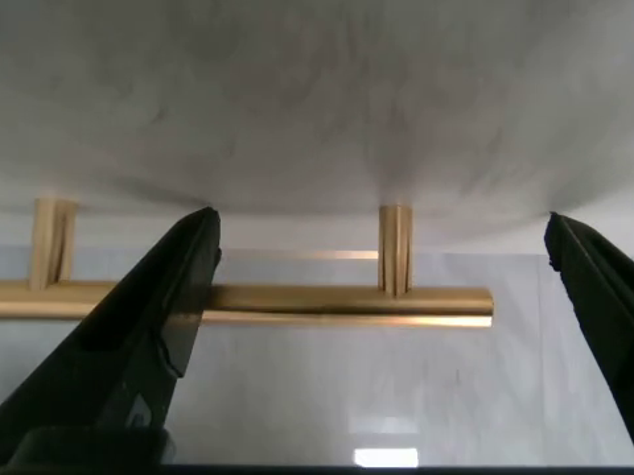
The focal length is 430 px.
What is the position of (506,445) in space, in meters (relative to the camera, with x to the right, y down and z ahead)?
(0.239, 0.263, 0.524)

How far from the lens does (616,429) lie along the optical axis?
1.706 ft

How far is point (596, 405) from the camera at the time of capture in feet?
1.716

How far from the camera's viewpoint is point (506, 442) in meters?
0.523

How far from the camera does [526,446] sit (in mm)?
523

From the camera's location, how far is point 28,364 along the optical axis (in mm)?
546

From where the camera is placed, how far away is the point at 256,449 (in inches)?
21.50

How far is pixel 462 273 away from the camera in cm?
50.6

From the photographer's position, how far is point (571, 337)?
20.81 inches

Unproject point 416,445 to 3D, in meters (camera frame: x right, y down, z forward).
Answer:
(0.126, 0.262, 0.532)
